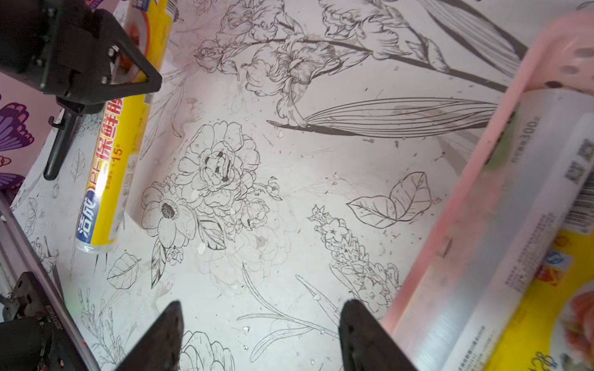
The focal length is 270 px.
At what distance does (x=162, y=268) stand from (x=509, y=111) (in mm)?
329

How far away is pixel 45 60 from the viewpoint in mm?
148

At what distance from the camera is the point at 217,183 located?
0.298 metres

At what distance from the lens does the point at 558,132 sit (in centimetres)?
17.4

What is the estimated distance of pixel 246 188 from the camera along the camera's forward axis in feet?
0.937

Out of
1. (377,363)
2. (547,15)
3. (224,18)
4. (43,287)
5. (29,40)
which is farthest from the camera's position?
(43,287)

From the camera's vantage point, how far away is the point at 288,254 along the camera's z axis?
261 millimetres

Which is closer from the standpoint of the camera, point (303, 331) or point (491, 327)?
point (491, 327)

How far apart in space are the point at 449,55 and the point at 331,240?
0.182 meters

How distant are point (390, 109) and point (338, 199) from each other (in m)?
0.089

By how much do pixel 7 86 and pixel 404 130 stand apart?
2.055 feet

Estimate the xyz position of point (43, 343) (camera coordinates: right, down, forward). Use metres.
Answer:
(-0.320, 0.187, 0.318)

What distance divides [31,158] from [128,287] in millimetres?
403

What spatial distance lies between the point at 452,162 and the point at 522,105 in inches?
2.25

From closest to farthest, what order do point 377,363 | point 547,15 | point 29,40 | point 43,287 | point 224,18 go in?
point 377,363 < point 29,40 < point 547,15 < point 224,18 < point 43,287

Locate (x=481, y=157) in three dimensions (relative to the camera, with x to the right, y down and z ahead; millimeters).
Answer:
(94, -14, 152)

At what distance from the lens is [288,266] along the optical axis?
259 millimetres

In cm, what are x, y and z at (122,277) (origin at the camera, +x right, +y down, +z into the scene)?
(-21.6, 10.6, 31.8)

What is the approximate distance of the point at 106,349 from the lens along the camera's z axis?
1.011ft

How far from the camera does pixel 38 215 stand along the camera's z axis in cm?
39.4

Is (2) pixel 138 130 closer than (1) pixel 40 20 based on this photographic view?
No

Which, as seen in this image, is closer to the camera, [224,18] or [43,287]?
[224,18]

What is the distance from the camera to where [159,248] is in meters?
0.308
